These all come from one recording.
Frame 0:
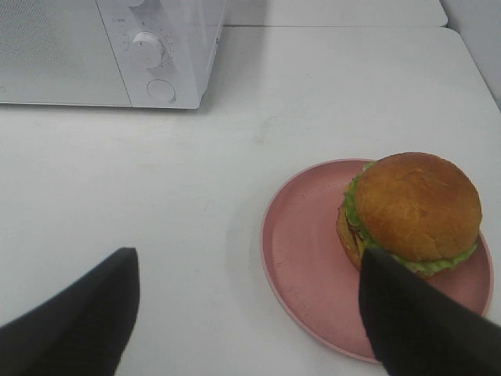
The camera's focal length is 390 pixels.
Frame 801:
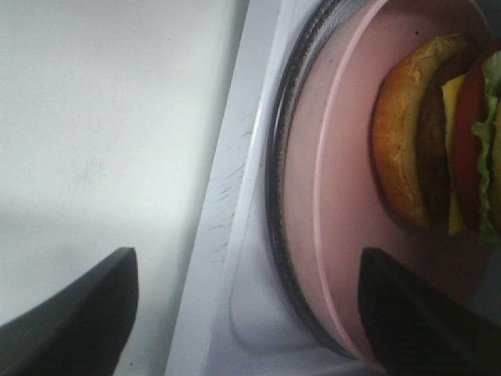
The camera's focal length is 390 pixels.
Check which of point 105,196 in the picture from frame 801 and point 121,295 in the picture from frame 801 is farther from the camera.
Point 105,196 in the picture from frame 801.

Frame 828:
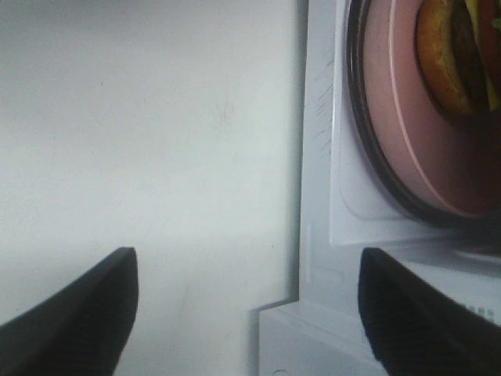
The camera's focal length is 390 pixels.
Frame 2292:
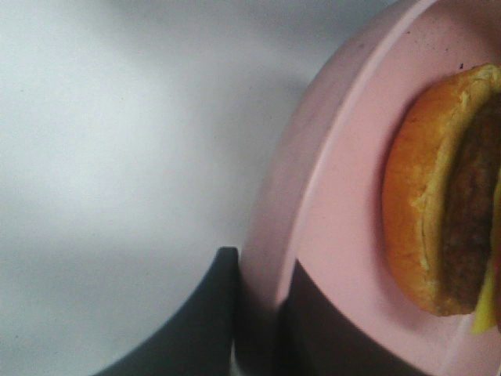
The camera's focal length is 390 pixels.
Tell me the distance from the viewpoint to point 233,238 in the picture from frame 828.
About 26.8 cm.

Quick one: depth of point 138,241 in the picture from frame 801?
About 20.1 cm.

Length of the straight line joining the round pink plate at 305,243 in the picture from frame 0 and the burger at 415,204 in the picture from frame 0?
About 12.2 cm.

